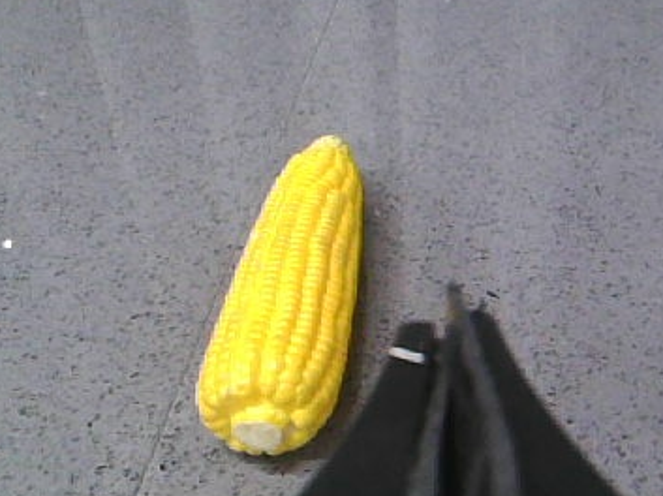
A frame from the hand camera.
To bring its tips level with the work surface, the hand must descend 19.4 cm.
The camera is 28.4 cm above the work surface.
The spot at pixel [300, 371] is 3.9 cm above the work surface.
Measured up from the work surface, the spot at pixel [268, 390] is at 3.8 cm.
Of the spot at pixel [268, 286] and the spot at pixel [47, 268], the spot at pixel [47, 268] is lower.
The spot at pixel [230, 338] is 4.2 cm above the work surface.
